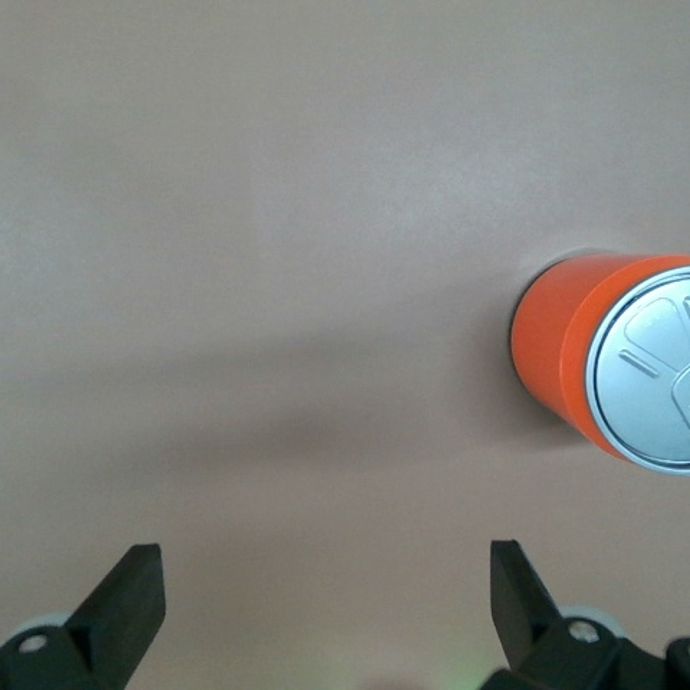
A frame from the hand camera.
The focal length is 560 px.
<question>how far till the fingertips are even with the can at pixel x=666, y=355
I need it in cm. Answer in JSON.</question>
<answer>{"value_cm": 26.3}</answer>
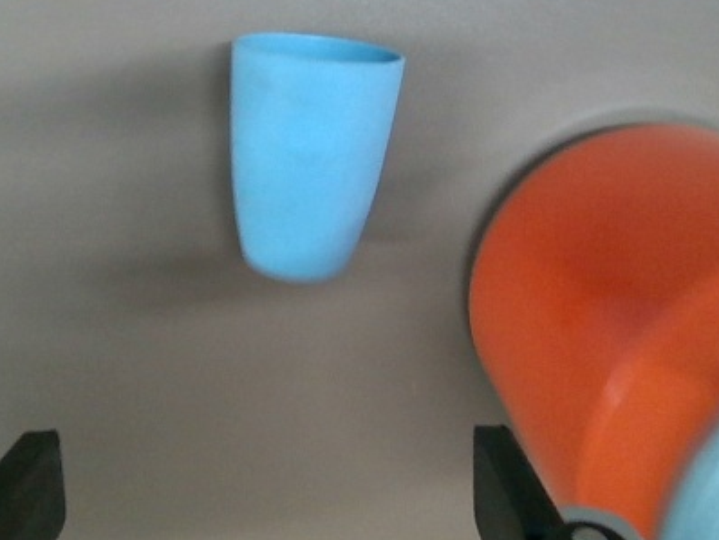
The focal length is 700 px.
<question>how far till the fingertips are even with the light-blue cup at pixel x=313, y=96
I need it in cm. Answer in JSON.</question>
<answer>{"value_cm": 13.9}</answer>
